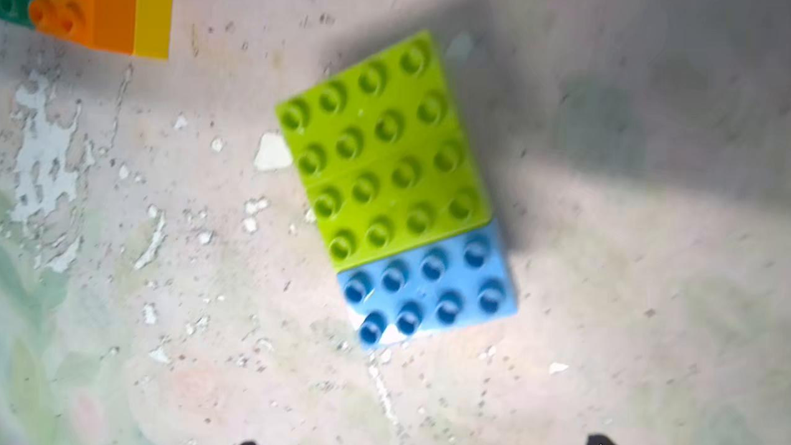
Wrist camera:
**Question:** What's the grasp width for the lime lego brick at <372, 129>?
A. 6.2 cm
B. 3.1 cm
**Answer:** A. 6.2 cm

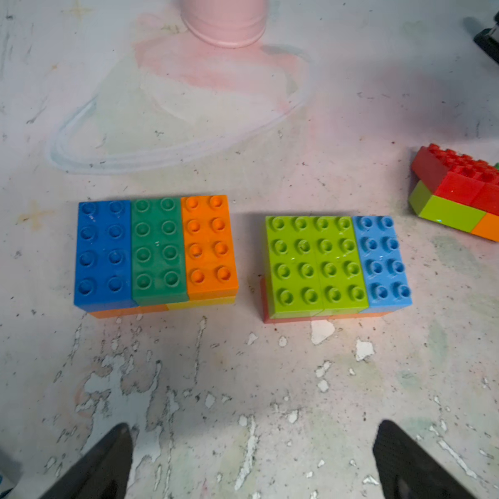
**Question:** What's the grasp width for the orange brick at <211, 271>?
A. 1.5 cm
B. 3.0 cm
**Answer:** B. 3.0 cm

